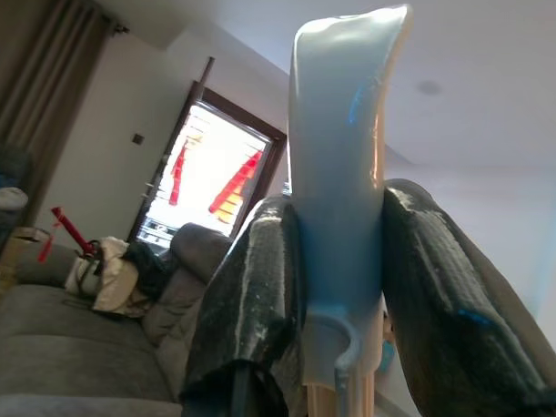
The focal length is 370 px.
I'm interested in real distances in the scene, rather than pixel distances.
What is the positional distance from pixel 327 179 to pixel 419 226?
22mm

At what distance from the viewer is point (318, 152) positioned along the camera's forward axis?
0.080 metres

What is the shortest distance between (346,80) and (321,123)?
10 mm

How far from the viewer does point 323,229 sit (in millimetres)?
82

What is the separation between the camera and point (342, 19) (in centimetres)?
8.4

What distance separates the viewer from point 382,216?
80mm

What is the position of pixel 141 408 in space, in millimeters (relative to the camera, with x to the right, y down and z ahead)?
(-331, 486, 911)

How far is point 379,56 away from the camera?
77 mm

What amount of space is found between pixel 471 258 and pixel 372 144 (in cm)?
3.1

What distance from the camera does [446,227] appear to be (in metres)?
0.066

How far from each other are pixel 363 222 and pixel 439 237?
0.019 meters

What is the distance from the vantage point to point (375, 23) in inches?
3.19

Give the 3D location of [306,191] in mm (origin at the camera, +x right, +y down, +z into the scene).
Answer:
(6, -4, 83)

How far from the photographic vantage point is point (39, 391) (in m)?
0.863

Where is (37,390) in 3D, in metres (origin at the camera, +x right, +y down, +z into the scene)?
(-0.549, 0.415, 0.862)

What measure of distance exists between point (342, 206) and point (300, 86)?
0.092 ft

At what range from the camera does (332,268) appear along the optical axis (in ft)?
0.272
